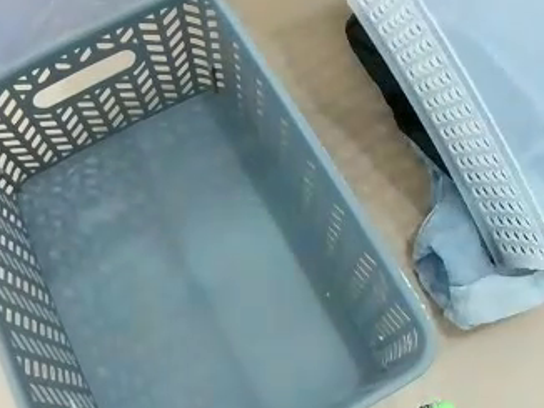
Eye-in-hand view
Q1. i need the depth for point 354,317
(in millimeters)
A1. approx. 426 millimeters

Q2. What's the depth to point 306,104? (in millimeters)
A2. approx. 513 millimeters

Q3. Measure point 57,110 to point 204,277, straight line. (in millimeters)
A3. approx. 172 millimeters

